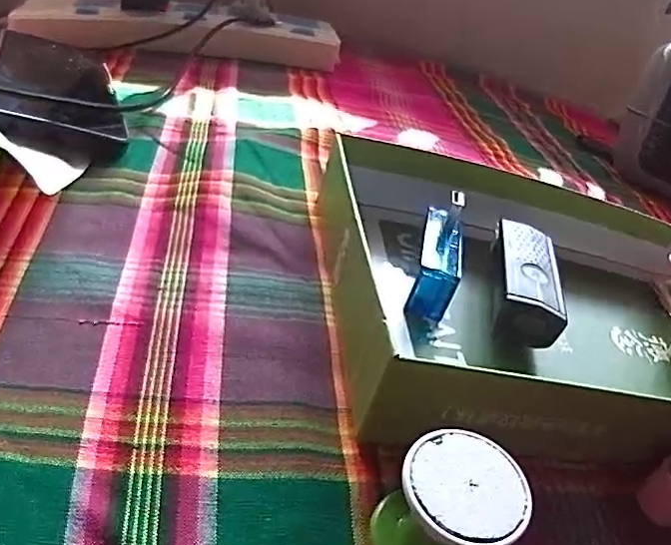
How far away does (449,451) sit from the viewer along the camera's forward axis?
0.145 metres

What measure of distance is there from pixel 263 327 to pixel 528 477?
0.337 ft

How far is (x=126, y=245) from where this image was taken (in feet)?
0.766

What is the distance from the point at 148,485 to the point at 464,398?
0.091 m

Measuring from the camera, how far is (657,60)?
1.447 feet

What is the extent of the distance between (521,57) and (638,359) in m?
0.436

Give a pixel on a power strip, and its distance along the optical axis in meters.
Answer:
[174,27], 0.428 meters

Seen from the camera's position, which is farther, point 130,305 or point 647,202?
point 647,202

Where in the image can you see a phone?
(55,82)

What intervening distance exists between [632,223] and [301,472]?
24.4 centimetres

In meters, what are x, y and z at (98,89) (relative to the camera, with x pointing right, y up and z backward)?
(-0.131, 0.109, -0.322)

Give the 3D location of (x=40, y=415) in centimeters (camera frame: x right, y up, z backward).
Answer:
(-8.6, -3.7, -16.0)

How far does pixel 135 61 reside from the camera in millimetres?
408

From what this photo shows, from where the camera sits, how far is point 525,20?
57.7 cm

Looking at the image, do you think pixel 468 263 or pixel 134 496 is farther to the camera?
pixel 468 263

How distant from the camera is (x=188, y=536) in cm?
14.1

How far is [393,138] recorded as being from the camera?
37.4 cm

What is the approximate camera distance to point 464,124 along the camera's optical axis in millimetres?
457

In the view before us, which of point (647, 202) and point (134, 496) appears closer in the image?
point (134, 496)
